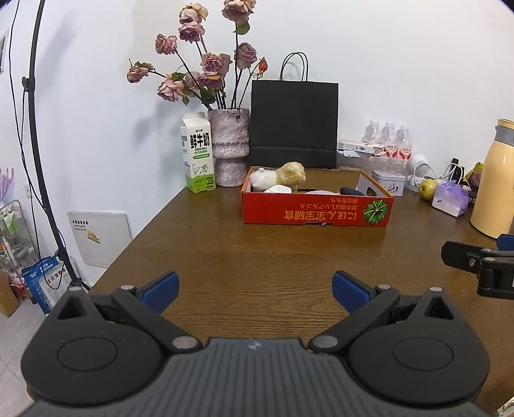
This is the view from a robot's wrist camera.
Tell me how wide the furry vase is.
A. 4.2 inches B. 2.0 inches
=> A
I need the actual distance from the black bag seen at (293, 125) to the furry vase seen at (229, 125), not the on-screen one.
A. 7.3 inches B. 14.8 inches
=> A
